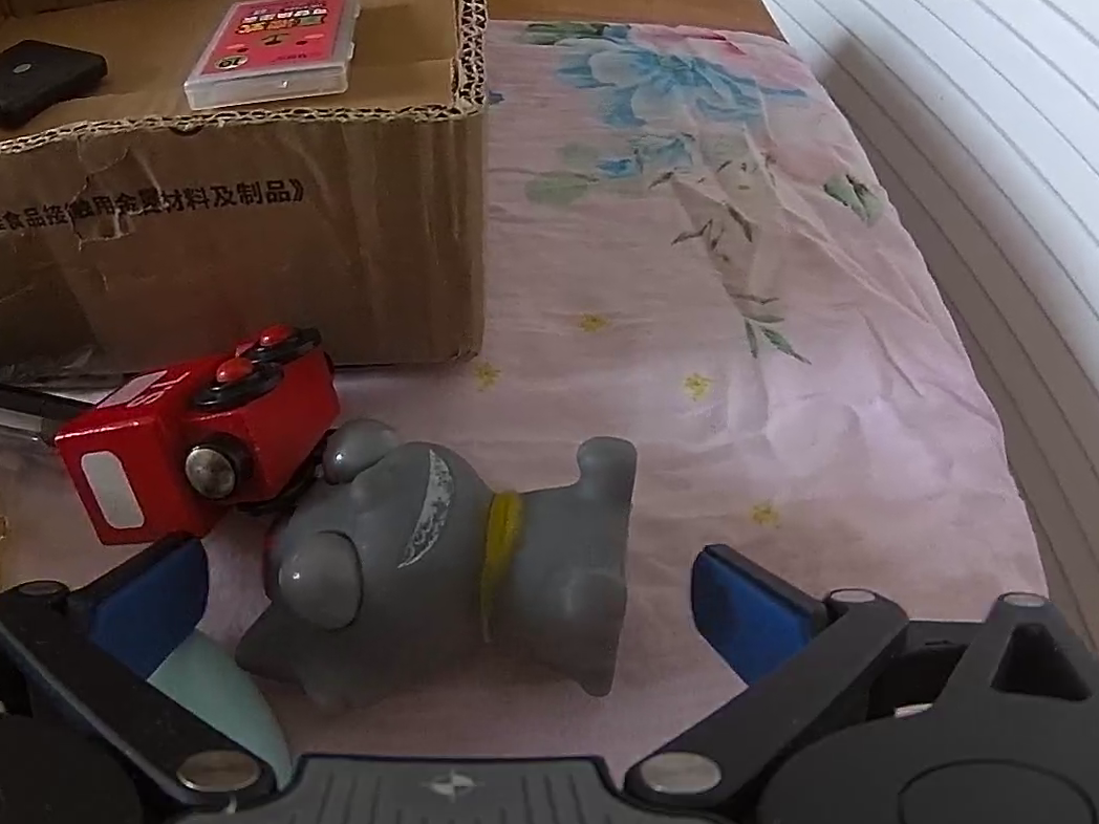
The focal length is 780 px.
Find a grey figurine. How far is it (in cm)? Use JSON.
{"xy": [400, 565], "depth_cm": 12.7}
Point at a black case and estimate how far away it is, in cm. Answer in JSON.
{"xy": [26, 79], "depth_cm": 26.3}
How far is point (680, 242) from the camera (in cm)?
22.9
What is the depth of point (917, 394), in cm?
18.6
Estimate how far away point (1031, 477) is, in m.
0.31
